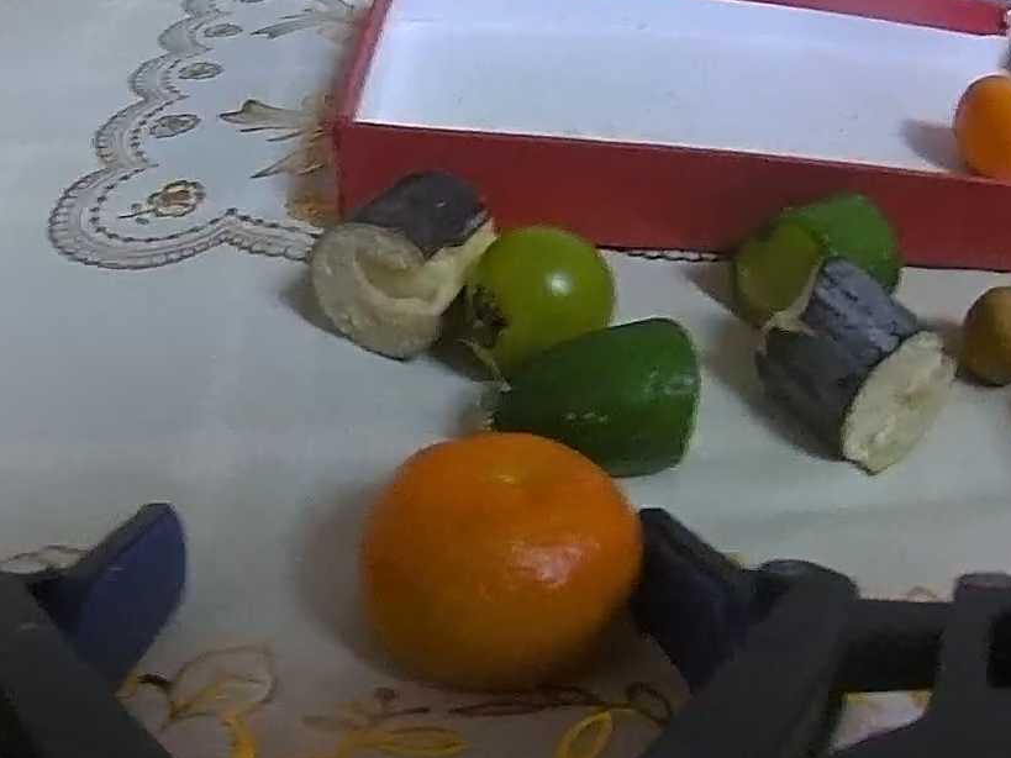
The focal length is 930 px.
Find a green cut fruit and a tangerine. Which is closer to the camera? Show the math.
Green cut fruit: pixel (615, 393), depth: about 16.6 cm
Tangerine: pixel (498, 554), depth: about 12.3 cm
Comparison: 12.3 < 16.6
Closer: tangerine
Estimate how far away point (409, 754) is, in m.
0.127
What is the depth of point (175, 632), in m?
0.146
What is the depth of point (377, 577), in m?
0.131
